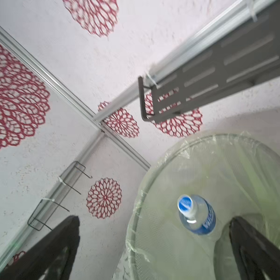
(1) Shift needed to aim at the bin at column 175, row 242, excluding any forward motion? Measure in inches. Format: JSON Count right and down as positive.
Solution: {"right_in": 1.7, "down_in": 9.8}
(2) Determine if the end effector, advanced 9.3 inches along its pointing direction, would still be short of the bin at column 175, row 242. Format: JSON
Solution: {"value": false}
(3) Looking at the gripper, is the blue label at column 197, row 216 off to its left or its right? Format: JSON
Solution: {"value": "right"}
